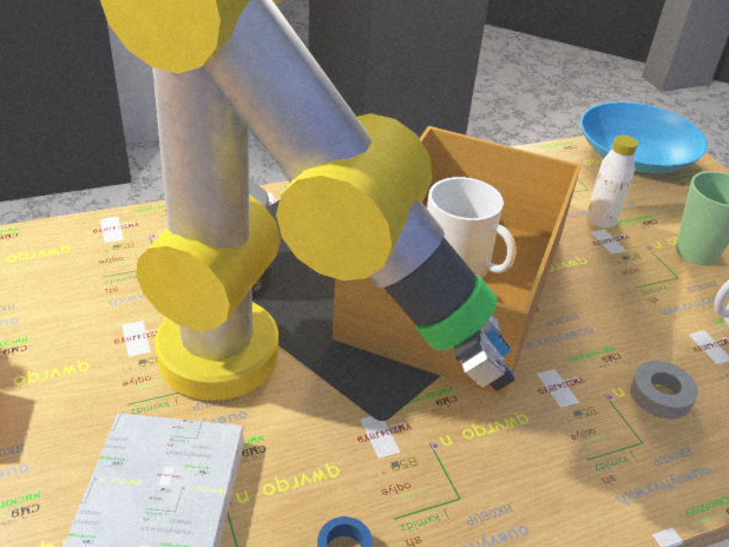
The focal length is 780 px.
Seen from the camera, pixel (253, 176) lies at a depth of 227.5 cm.
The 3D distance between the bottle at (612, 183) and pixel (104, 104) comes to 145.0 cm.
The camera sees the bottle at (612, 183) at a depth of 103.5 cm.
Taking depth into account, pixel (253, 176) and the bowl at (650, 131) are 127.6 cm apart.
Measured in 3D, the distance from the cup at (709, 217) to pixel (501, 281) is 27.0 cm.
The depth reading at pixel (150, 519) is 66.6 cm.
